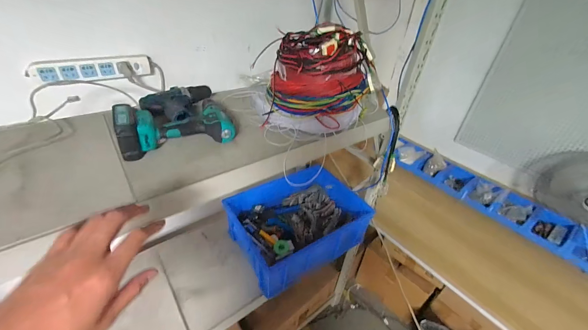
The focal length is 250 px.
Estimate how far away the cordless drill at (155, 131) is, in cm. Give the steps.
Opposite edges: (115, 134), (228, 112)
Actual span ≈ 24.8 cm
Span in the image = sqrt((228 - 115)^2 + (134 - 112)^2) = 115 px
Distance from the camera = focal length * actual span / span in the image = 250 * 24.8 / 115 = 53.9 cm
